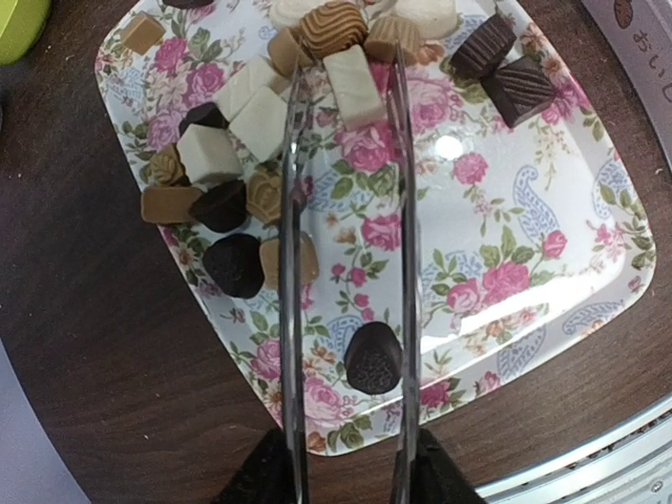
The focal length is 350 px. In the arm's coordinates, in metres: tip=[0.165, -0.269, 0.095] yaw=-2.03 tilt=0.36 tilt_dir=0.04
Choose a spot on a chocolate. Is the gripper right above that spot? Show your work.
Chocolate: pixel (519, 88)
Spot straight below the gripper: (373, 362)
Error right in the picture ≈ 0.063 m
Error up in the picture ≈ 0.124 m
Picture right, in the arm's axes = (cos(yaw), sin(yaw)) = (cos(-2.03), sin(-2.03)) = (-0.443, -0.896)
Picture up, in the arm's axes = (-sin(yaw), cos(yaw)) = (0.896, -0.443)
Move = error right · picture right + error up · picture up = 0.063 · (-0.443, -0.896) + 0.124 · (0.896, -0.443) = (0.083, -0.111) m
New position = tip + move = (0.165, -0.269) + (0.083, -0.111) = (0.248, -0.380) m
Distance to move = √(0.083² + (-0.111)²) = 0.139 m
Lined up (within 0.02 m)? 0.139 ≥ 0.02, so no
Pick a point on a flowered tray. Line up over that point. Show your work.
Flowered tray: pixel (540, 251)
Spot straight below the gripper: (373, 362)
Error right in the picture ≈ 0.077 m
Error up in the picture ≈ 0.052 m
Picture right, in the arm's axes = (cos(yaw), sin(yaw)) = (cos(-2.03), sin(-2.03)) = (-0.443, -0.896)
Picture up, in the arm's axes = (-sin(yaw), cos(yaw)) = (0.896, -0.443)
Move = error right · picture right + error up · picture up = 0.077 · (-0.443, -0.896) + 0.052 · (0.896, -0.443) = (0.012, -0.092) m
New position = tip + move = (0.165, -0.269) + (0.012, -0.092) = (0.177, -0.361) m
Distance to move = √(0.012² + (-0.092)²) = 0.093 m
Lined up already (within 0.02 m)? 0.093 ≥ 0.02, so no
